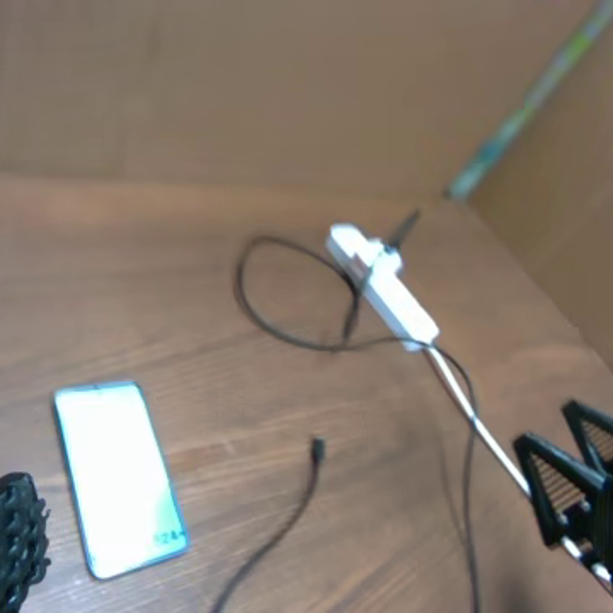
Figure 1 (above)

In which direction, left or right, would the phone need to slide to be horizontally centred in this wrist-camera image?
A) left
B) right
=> B
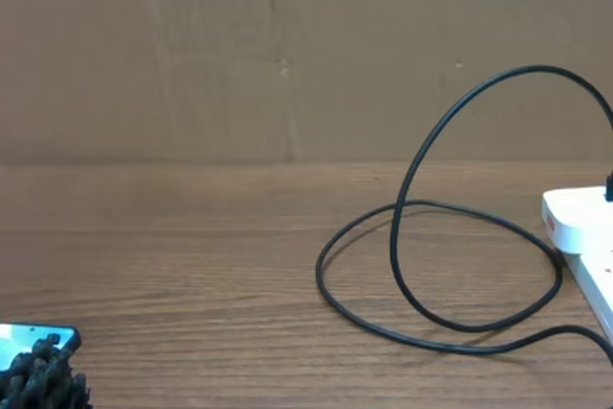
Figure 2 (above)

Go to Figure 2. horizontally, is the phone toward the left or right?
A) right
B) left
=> B
